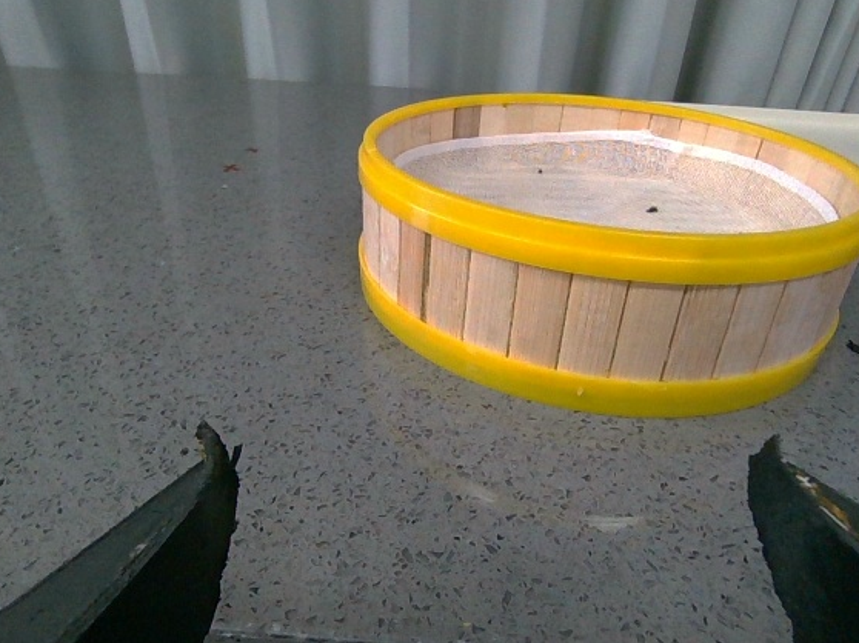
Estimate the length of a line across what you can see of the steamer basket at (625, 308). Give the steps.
Actual span ≈ 18.3 cm
Edge pixels: (364, 225), (847, 285)
Apparent span = sqrt((847 - 364)^2 + (285 - 225)^2) = 487 px
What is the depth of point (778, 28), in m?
0.670
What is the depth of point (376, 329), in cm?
26.0
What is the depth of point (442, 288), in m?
0.222
